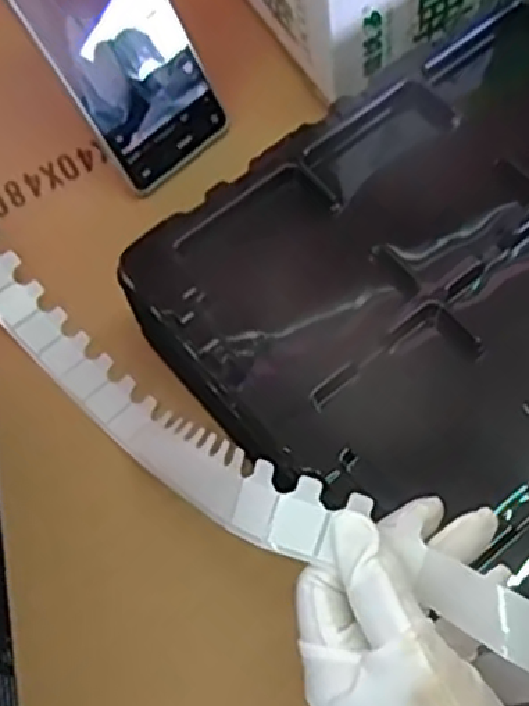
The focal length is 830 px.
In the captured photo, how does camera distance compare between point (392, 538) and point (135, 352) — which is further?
point (135, 352)

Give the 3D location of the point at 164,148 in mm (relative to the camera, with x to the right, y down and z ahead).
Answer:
(-58, -120, 522)

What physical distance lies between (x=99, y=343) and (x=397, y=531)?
0.795 ft

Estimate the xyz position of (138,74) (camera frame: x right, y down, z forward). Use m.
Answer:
(-0.070, -0.155, 0.502)

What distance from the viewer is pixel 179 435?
1.346 feet

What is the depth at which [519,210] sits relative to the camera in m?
0.426

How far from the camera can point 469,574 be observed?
287 millimetres

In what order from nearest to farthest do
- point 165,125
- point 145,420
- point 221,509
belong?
point 221,509 < point 145,420 < point 165,125

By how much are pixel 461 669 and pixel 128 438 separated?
0.241 metres

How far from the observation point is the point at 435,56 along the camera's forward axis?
45.0 centimetres

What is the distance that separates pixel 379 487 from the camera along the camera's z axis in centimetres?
49.2

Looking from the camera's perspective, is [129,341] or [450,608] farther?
[129,341]

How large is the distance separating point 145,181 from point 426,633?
34.2 cm

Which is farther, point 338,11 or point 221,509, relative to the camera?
point 338,11

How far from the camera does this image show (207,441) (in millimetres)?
376

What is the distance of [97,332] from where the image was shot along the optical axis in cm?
48.8

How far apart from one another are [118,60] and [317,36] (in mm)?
112

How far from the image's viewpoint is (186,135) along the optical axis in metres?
0.525

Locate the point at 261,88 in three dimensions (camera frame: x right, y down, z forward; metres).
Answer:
(0.000, -0.167, 0.558)

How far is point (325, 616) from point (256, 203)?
0.733 ft

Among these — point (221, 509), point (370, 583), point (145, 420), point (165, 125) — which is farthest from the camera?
point (165, 125)

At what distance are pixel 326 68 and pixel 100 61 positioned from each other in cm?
12.7

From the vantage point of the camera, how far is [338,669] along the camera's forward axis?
0.285 meters
